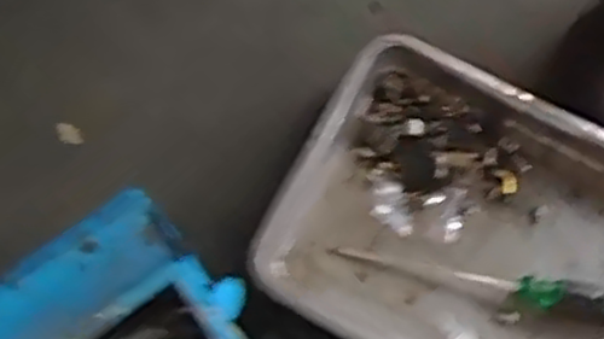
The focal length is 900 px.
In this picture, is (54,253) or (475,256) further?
(475,256)

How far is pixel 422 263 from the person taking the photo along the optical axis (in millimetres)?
879

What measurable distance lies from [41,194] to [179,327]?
0.286 m

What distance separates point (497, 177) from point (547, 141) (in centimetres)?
6.5

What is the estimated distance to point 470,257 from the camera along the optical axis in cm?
87.7

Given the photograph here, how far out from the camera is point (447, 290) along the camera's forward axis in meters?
0.870

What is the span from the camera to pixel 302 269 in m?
0.877

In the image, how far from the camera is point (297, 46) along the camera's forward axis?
943mm

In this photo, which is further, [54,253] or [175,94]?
[175,94]

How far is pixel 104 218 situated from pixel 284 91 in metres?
0.245

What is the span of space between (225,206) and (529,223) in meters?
0.300

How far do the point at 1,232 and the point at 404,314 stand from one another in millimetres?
413

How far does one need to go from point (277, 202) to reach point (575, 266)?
295mm

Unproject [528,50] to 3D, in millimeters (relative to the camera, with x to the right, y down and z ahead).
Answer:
(239, -126, 938)

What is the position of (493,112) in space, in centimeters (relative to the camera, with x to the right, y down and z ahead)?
(19.6, -5.8, 91.6)

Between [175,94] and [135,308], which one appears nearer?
[135,308]

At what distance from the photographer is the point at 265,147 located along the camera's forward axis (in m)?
0.909

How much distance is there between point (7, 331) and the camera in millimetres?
770

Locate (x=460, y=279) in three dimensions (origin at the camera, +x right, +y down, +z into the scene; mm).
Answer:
(154, 107, 873)

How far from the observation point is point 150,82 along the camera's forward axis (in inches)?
37.50

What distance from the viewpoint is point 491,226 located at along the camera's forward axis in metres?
0.886
